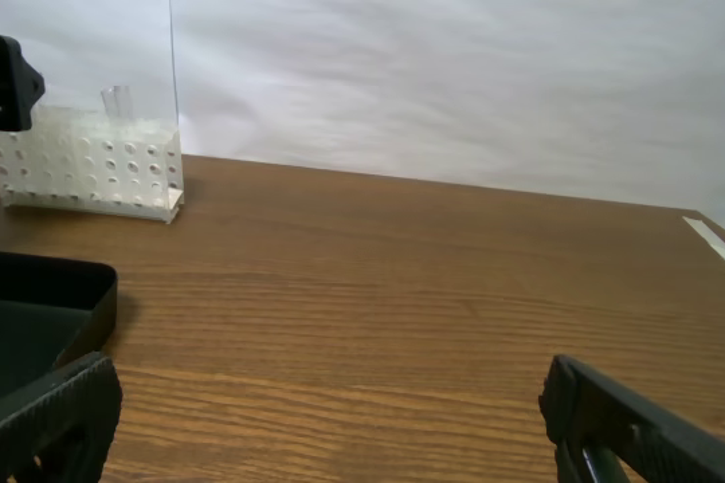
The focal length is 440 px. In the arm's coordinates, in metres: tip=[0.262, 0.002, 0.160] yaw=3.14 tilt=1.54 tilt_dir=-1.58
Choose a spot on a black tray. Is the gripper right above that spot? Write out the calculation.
Black tray: at (7, 313)
Where the gripper would land: below the picture
Gap right in the picture ≈ -0.233 m
Gap up in the picture ≈ 0.187 m
Picture right, in the arm's axes = (cos(yaw), sin(yaw)) = (cos(3.14), sin(3.14)) = (-1.000, 0.002)
Picture up, in the arm's axes = (-sin(yaw), cos(yaw)) = (-0.002, -1.000)
Move = gap right × picture right + gap up × picture up = -0.233 × (-1.000, 0.002) + 0.187 × (-0.002, -1.000) = (0.233, -0.187) m
Goal = tip + move = (0.262, 0.002) + (0.233, -0.187) = (0.495, -0.185) m
Distance to move = √(0.233² + (-0.187)²) = 0.299 m
Lined up (within 0.02 m)? 0.299 ≥ 0.02, so no
